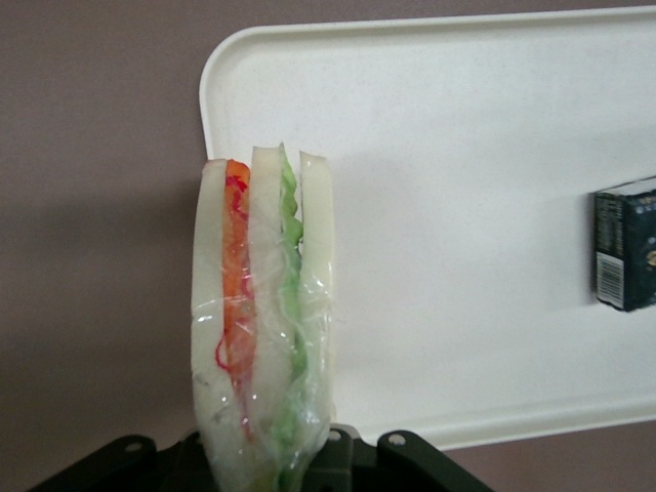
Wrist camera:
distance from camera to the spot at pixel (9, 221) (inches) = 8.6
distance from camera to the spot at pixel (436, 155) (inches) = 9.0
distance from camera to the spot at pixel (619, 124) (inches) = 9.3
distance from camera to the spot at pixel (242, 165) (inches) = 5.7
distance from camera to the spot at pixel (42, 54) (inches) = 7.8
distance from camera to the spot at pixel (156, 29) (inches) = 7.9
